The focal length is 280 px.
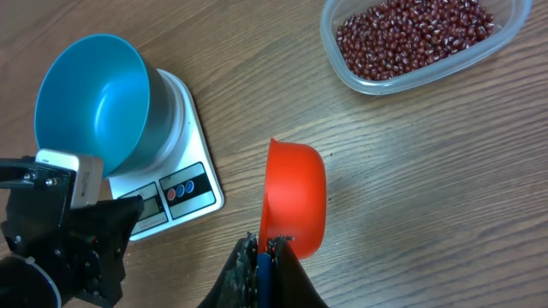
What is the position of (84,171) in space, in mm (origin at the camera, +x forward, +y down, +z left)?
(206, 14, 140)

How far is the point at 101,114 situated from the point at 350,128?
328 millimetres

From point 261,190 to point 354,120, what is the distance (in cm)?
13.8

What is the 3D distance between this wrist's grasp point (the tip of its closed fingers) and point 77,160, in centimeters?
17.8

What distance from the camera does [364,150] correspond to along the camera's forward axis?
31.2 centimetres

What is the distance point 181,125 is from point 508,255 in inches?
14.74

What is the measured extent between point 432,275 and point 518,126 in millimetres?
170

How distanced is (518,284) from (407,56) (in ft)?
0.773

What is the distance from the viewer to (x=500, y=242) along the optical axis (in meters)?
0.264

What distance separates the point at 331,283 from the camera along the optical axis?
1.001 ft

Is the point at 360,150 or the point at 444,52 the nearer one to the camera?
the point at 444,52

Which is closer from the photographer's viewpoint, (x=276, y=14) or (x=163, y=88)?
(x=163, y=88)

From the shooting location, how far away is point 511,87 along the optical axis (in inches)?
10.90

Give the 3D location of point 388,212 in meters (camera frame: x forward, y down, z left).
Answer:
(0.297, 0.064, -0.125)

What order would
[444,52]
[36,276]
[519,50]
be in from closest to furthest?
[36,276] < [444,52] < [519,50]

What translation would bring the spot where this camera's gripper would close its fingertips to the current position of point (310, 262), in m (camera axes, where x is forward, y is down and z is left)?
(0.220, 0.089, -0.044)

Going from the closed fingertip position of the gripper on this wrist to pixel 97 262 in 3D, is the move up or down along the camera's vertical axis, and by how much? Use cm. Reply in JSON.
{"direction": "down", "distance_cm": 4.9}

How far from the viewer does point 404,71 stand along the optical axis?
0.259 meters

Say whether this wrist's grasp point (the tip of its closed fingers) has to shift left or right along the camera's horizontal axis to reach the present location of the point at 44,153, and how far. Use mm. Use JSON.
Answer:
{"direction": "left", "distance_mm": 167}

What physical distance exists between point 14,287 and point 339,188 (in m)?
0.283

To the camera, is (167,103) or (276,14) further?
(276,14)

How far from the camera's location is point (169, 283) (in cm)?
36.4

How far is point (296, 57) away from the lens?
0.350 metres

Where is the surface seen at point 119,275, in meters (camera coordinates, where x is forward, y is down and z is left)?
(0.230, 0.103, 0.127)

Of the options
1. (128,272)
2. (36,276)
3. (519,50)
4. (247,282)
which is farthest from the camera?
(128,272)

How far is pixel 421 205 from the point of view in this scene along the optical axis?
0.945 ft

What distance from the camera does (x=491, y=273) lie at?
263 mm
